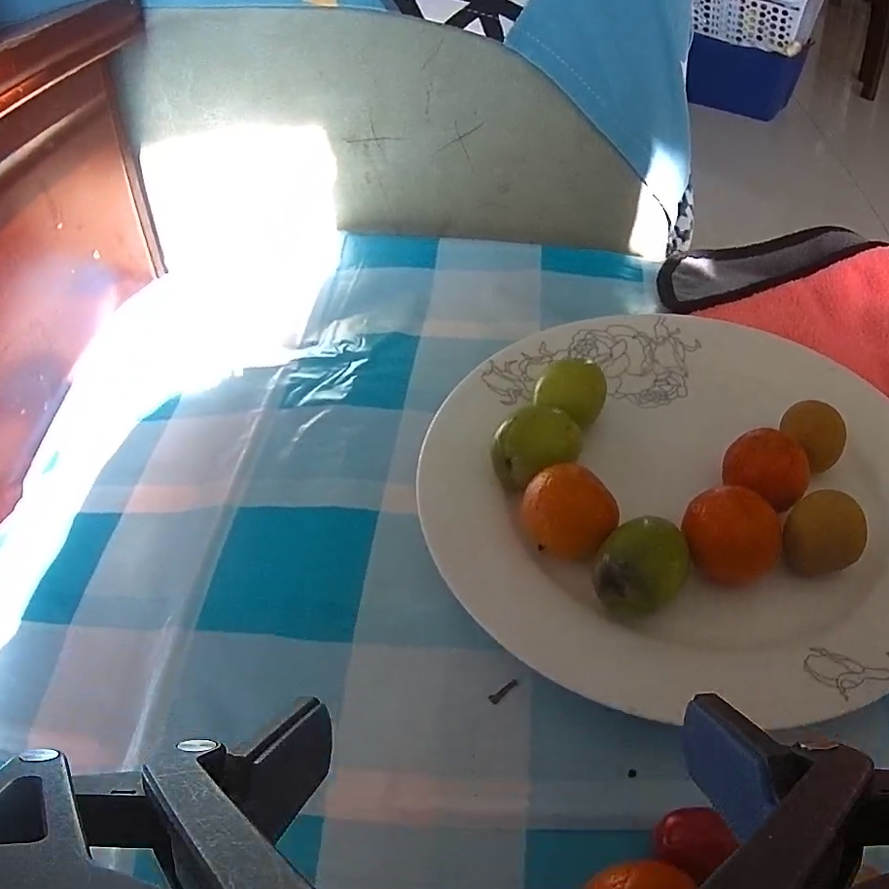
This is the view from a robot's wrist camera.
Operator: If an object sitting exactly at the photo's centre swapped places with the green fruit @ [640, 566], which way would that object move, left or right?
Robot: Right
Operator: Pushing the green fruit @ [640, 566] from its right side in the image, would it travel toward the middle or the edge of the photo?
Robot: The middle
